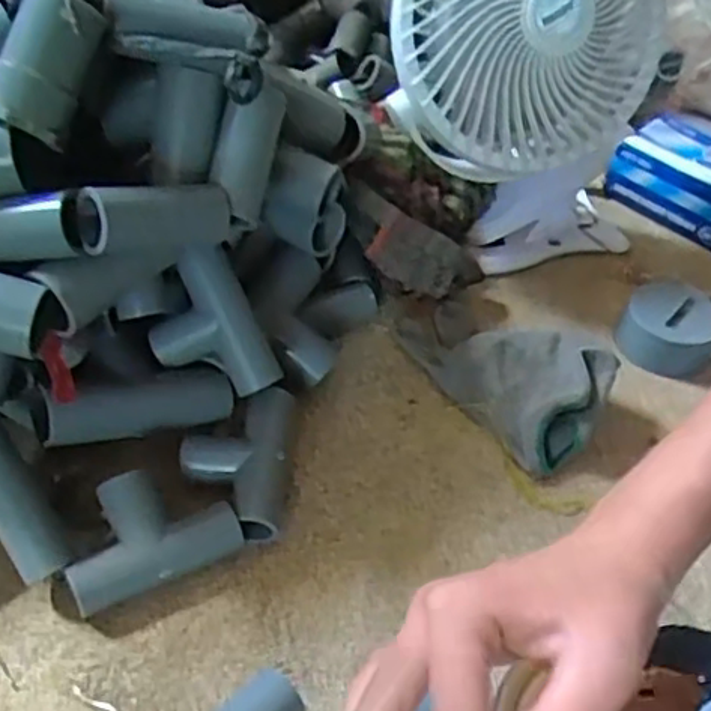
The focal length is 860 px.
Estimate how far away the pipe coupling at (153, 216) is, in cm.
39.1
